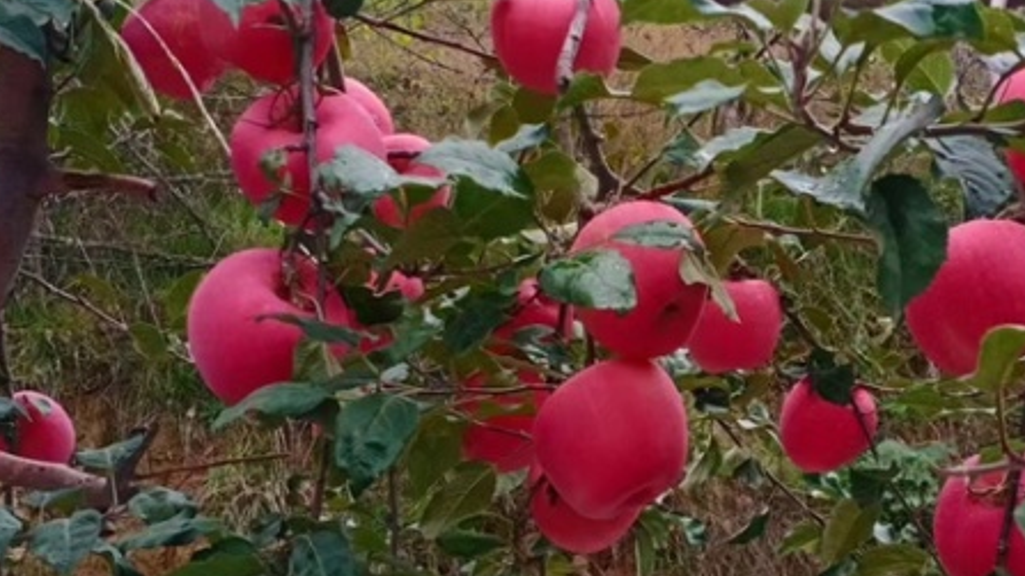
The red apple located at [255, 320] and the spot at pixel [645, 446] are 225 millimeters apart.
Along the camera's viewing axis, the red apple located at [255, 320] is 1133 millimeters out.
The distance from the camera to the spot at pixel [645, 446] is 1135 millimeters.
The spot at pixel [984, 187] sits 1036 millimeters from the camera.
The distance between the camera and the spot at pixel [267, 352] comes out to 1141 millimeters.
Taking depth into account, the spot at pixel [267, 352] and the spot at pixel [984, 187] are 408 millimeters apart.
